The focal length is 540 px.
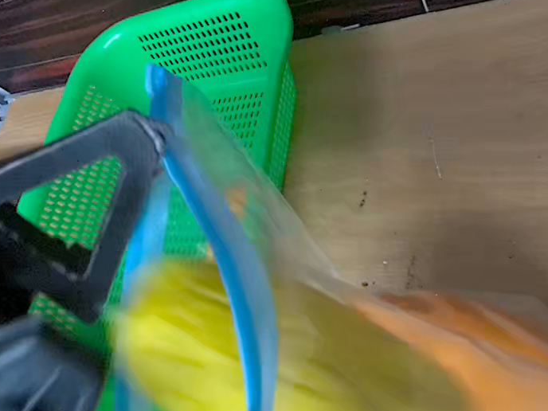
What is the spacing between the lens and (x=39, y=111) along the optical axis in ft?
2.47

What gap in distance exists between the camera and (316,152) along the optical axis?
1.644ft

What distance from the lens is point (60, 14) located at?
0.60 metres

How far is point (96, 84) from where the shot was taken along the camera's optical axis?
56.5cm

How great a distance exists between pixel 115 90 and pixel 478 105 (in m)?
0.37

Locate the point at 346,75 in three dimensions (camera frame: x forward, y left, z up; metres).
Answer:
(0.521, -0.070, 0.121)

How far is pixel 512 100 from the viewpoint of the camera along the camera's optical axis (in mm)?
438

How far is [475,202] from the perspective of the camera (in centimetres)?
42.1

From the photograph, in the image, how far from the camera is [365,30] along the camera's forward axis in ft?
1.74

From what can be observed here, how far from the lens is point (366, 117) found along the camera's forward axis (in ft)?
1.61

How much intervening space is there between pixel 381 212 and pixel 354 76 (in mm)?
138

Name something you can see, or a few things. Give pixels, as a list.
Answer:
- blue zipper strip [248,273]
- yellow mango [194,365]

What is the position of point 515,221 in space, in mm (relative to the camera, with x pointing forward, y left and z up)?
(404, -174, -8)
